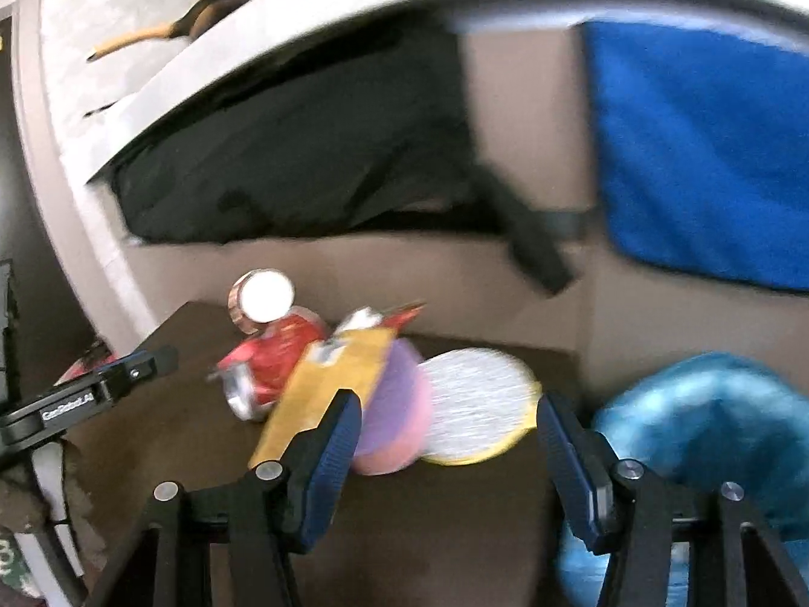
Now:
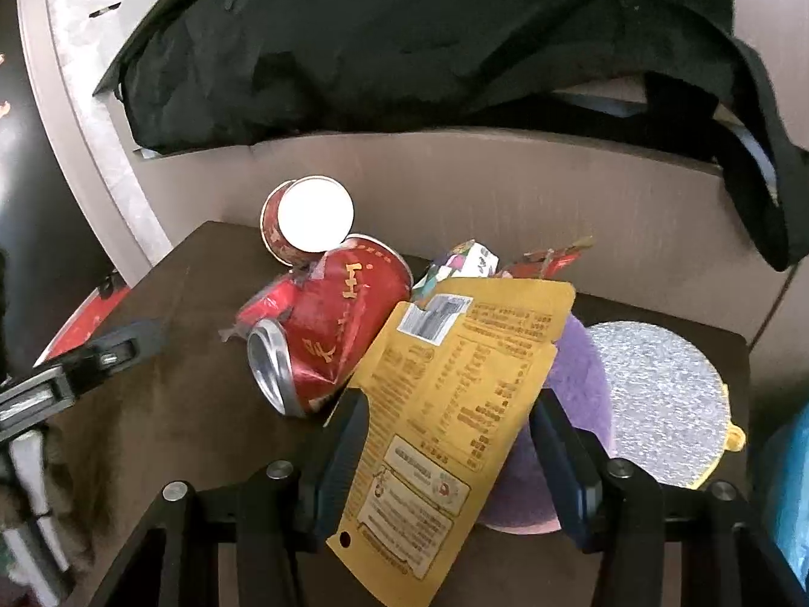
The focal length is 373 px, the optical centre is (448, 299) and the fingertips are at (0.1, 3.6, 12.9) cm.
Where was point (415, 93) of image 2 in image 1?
[319, 217]
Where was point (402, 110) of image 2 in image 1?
[314, 227]
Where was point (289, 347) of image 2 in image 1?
[248, 375]
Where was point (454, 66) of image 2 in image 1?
[337, 201]
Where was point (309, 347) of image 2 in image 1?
[261, 376]
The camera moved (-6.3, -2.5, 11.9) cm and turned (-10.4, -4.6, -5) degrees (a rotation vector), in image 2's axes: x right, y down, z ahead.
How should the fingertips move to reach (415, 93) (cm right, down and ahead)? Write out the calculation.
Same point in image 1: (319, 217)
Lens distortion: too large to triangulate
Depth ≈ 18.3 cm
Right of the camera ≈ -1.8 cm
Down from the camera ≈ -11.4 cm
Offset = (right, down, depth) - fingertips = (-1.8, -11.4, 18.3) - (0.1, 3.6, 12.9) = (-1.9, -15.0, 5.4) cm
If I closed now, would that point be between the fingertips? no
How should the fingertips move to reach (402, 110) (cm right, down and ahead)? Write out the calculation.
Same point in image 1: (314, 227)
Lens distortion: too large to triangulate
Depth ≈ 19.9 cm
Right of the camera ≈ -2.7 cm
Down from the camera ≈ -11.2 cm
Offset = (right, down, depth) - fingertips = (-2.7, -11.2, 19.9) - (0.1, 3.6, 12.9) = (-2.8, -14.8, 7.0) cm
If I closed now, would that point be between the fingertips? no
